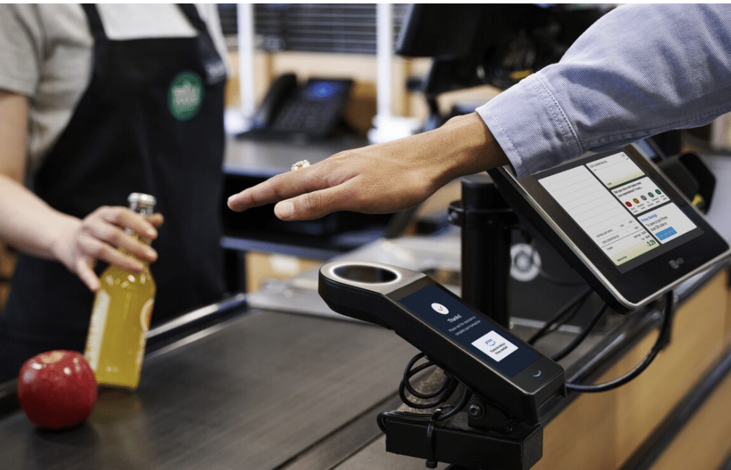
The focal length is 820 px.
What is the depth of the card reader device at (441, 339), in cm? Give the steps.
Endpoints: (329, 263), (559, 399)
Real size ≈ 25.8 cm
Size in the image = √((559 - 329)² + (399 - 263)²) = 267 px
Distance from the camera = focal length · real size / size in the image = 820 · 25.8 / 267 = 79.2 cm
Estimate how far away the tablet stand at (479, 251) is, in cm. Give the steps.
Endpoints: (484, 174), (484, 313)
Real size ≈ 16.9 cm
Size in the image = 313 - 174 = 139 px
Distance from the camera = focal length · real size / size in the image = 820 · 16.9 / 139 = 99.7 cm
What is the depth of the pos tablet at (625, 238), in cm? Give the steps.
Endpoints: (500, 167), (640, 307)
Real size ≈ 22.7 cm
Size in the image = √((640 - 500)² + (307 - 167)²) = 198 px
Distance from the camera = focal length · real size / size in the image = 820 · 22.7 / 198 = 94.0 cm
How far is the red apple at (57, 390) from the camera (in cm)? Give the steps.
Endpoints: (17, 390), (97, 390)
Real size ≈ 10.0 cm
Size in the image = 97 - 17 = 80 px
Distance from the camera = focal length · real size / size in the image = 820 · 10.0 / 80 = 102.5 cm
